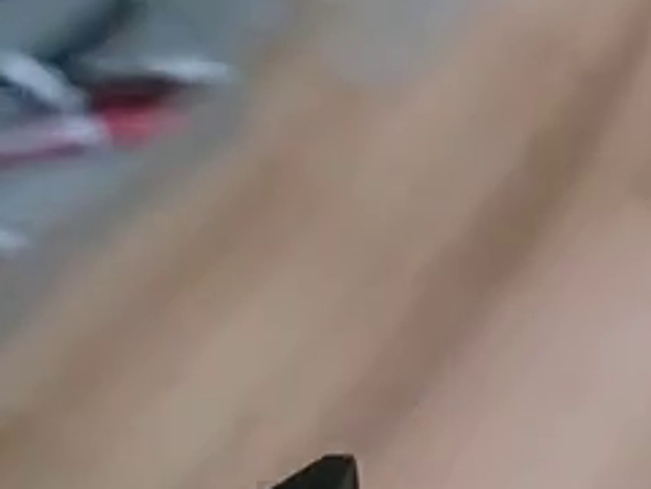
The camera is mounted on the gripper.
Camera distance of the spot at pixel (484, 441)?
34.6 cm.

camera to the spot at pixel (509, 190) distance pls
39.5 cm.

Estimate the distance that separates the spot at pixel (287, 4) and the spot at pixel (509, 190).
13.1 cm.

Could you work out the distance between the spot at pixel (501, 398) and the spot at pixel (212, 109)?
17.2 cm.

